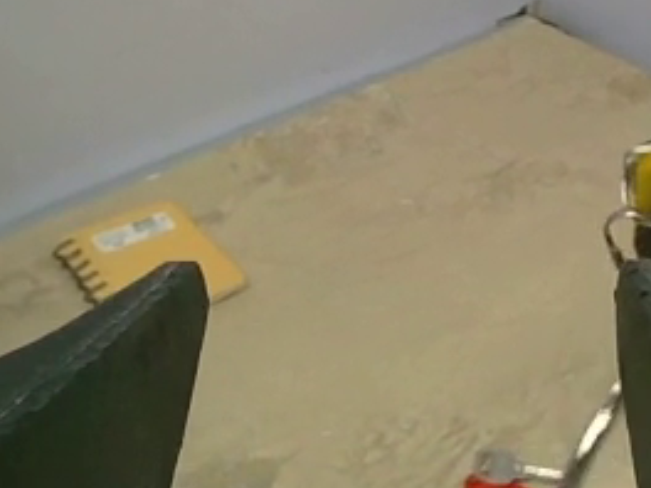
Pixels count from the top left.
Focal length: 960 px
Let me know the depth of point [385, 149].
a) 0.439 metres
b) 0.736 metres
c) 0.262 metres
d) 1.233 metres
b
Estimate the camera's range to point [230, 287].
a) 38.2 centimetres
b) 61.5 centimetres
b
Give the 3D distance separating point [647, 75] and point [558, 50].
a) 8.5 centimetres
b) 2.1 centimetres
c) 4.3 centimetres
a
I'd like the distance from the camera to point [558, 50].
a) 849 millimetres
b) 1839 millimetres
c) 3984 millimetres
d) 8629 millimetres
a
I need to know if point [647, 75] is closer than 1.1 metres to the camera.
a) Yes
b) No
a
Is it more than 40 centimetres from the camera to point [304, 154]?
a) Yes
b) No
a
